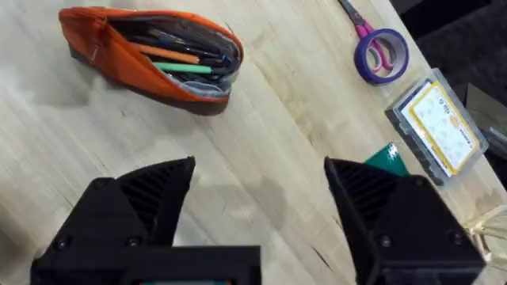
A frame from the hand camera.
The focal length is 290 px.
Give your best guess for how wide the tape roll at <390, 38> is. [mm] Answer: About 103 millimetres.
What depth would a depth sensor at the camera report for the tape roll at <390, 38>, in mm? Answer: About 535 millimetres.
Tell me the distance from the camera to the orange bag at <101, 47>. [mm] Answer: About 349 millimetres.
